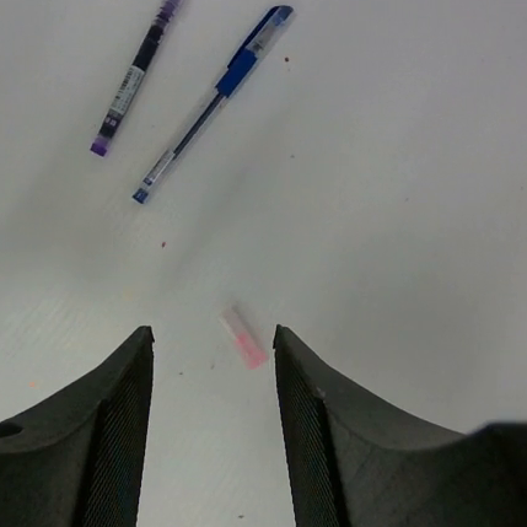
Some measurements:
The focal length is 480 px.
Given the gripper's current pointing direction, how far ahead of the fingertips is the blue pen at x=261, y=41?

21.3 cm in the pointing direction.

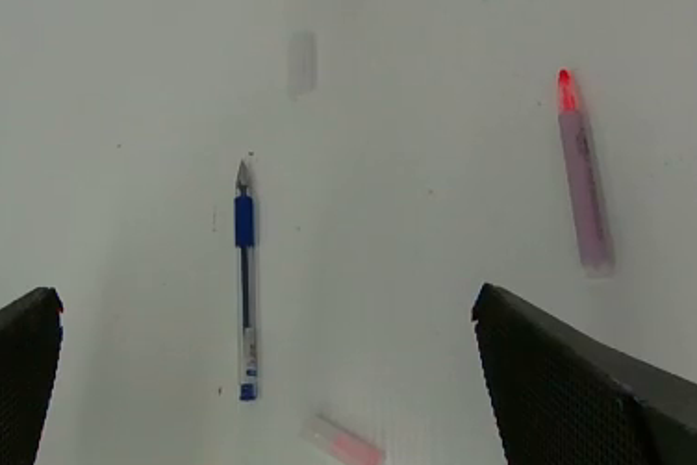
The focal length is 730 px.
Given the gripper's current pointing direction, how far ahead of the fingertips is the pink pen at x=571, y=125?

16.9 cm in the pointing direction.

